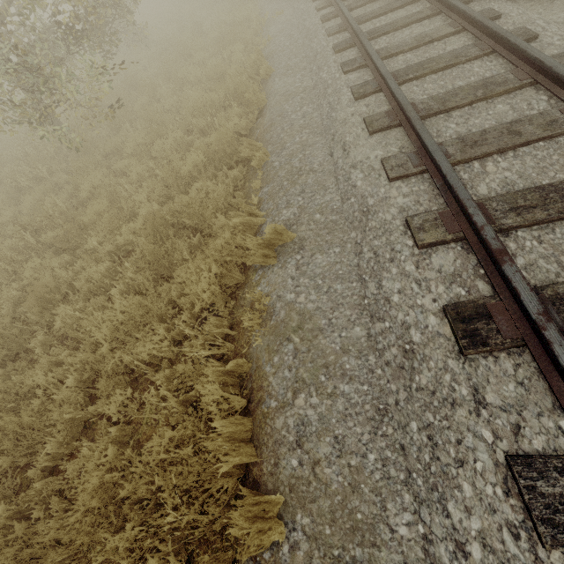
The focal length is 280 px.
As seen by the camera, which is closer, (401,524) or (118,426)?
(401,524)

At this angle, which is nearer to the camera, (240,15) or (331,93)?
(331,93)

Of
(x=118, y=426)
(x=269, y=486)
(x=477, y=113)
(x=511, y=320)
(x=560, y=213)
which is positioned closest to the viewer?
(x=511, y=320)

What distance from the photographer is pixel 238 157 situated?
5902 mm

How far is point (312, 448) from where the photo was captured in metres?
2.19

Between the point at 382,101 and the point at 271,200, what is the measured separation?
2.23 metres

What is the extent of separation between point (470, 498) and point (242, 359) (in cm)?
207

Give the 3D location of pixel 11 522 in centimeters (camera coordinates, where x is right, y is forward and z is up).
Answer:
(-274, 286, -243)

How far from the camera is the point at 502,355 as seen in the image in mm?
2004

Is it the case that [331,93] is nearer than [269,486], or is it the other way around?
[269,486]

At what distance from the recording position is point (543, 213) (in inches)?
95.9

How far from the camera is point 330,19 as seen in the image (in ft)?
22.3

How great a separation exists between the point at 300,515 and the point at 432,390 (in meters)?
1.29

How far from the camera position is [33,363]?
14.6 feet

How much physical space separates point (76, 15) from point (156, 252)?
6.72m

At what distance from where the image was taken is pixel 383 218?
119 inches

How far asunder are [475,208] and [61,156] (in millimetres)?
10737

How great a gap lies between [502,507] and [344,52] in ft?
23.1

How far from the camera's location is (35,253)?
5.68 metres

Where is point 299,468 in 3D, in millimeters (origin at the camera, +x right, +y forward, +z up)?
(132, 2158, -1426)

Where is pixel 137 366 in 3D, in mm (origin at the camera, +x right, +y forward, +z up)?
(-1918, 3730, -1113)

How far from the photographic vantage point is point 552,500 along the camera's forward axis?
1.53m

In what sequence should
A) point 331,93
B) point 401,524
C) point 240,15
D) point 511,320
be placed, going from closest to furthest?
point 401,524
point 511,320
point 331,93
point 240,15
